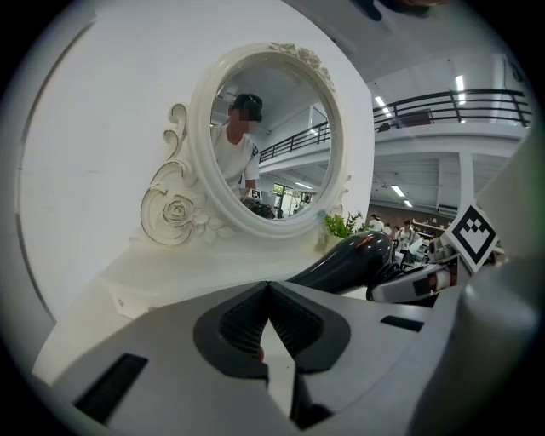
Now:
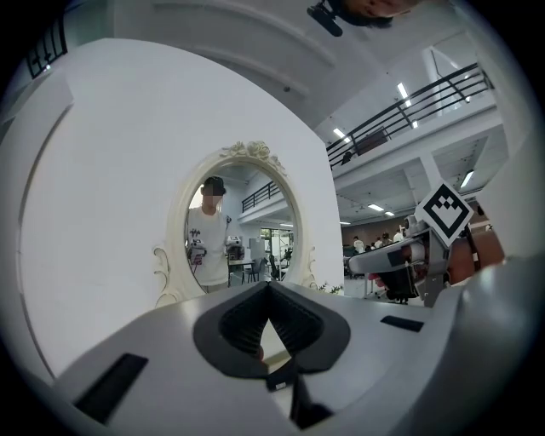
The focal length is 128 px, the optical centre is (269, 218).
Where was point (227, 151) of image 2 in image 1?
[277, 46]
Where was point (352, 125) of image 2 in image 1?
[396, 98]
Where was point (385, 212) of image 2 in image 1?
[404, 200]
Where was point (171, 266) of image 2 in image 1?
[188, 129]
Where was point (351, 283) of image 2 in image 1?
hidden
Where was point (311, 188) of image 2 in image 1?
[354, 120]
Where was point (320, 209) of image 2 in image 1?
[359, 146]
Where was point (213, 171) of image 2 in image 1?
[258, 58]
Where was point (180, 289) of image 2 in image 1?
[191, 161]
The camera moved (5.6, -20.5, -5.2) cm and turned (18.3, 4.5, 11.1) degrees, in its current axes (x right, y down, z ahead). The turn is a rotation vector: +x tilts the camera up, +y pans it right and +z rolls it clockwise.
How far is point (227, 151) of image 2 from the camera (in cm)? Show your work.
Match in image 1: (277, 46)
Lens distortion: too large to triangulate
Estimated depth: about 42.9 cm
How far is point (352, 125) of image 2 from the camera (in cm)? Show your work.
Match in image 1: (396, 98)
Lens distortion: too large to triangulate
Estimated depth: about 382.4 cm
